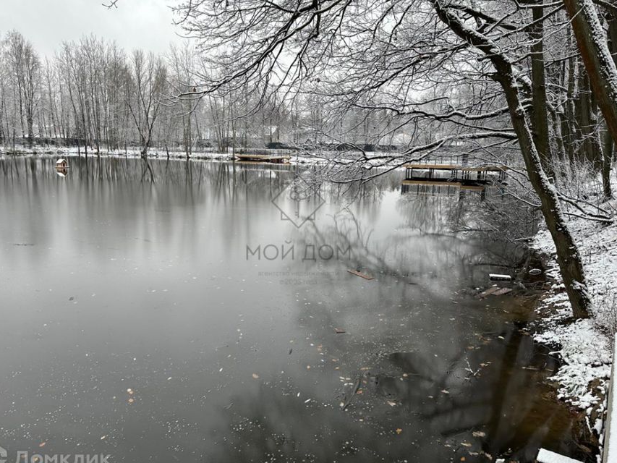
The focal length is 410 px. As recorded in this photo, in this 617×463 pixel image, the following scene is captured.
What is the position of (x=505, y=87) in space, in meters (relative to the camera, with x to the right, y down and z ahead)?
(2.67, -1.96, 5.61)

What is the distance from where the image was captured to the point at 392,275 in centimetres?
885

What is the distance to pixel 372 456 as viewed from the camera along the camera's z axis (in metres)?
3.60

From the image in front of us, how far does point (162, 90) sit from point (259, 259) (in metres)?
37.4

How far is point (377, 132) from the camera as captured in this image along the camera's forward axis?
26.6 ft

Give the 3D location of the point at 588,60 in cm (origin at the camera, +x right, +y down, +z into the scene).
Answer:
(275, -168, 408)

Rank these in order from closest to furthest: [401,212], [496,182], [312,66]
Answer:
1. [312,66]
2. [496,182]
3. [401,212]

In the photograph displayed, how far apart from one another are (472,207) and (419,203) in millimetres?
2405

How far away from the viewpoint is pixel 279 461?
11.5 ft

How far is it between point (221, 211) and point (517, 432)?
12.9 meters

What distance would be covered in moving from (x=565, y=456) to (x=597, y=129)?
9.10m

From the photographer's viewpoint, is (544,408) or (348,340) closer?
(544,408)

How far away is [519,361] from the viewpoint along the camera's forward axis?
5.39m

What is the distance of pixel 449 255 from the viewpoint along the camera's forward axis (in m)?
10.8

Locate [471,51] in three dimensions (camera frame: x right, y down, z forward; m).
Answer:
(2.73, -3.01, 6.91)

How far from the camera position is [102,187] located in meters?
20.2

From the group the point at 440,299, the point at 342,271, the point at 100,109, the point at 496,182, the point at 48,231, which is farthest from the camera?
the point at 100,109

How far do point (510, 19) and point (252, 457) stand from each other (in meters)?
8.04

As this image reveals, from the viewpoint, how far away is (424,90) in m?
7.77

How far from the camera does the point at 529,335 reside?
6133 millimetres

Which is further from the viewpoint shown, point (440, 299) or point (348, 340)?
point (440, 299)

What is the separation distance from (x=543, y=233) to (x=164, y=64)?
152 ft

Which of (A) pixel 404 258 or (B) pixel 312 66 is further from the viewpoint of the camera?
(A) pixel 404 258
